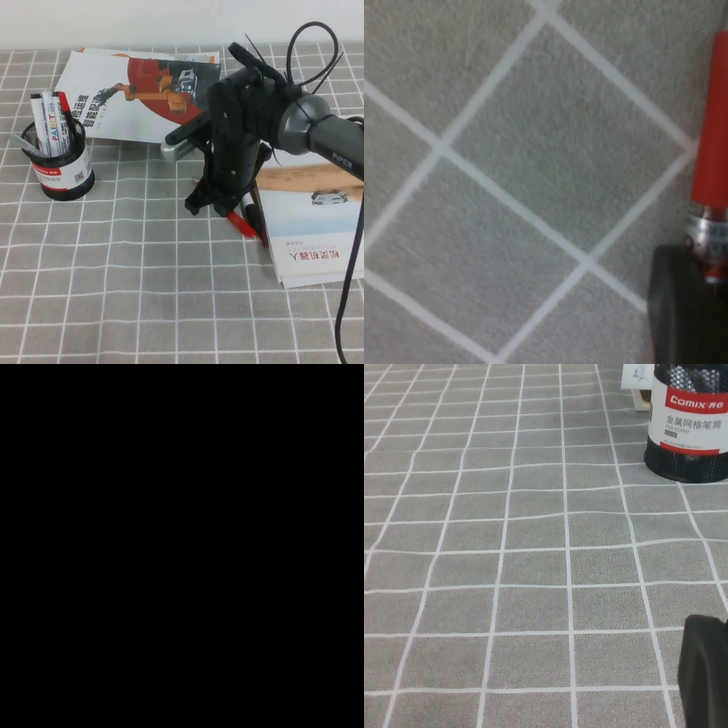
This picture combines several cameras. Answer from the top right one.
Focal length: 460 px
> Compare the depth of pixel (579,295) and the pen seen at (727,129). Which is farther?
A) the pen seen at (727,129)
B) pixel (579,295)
B
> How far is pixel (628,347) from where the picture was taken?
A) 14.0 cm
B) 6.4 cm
A
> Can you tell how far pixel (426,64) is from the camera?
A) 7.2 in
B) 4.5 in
B
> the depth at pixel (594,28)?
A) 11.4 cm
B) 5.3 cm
A
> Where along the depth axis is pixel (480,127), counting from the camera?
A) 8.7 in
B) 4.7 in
B
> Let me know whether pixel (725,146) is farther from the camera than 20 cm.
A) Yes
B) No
B
